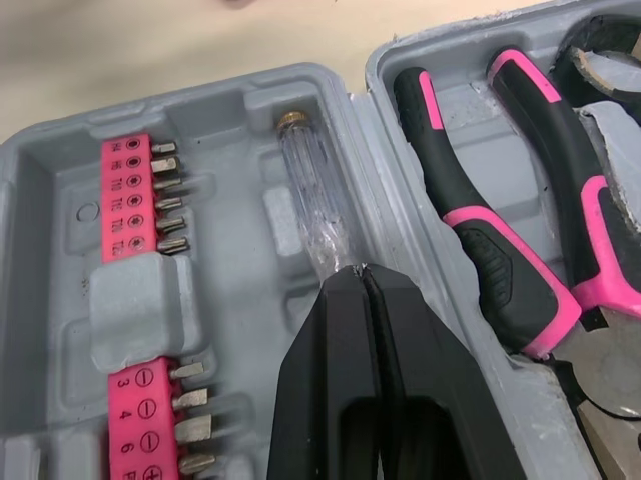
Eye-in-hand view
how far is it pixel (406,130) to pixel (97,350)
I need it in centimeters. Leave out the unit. 11.5
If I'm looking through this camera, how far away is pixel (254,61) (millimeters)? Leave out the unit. 170
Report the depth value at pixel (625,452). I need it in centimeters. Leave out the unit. 9.0
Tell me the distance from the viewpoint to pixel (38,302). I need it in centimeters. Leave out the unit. 11.9
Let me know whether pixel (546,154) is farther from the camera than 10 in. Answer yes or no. no
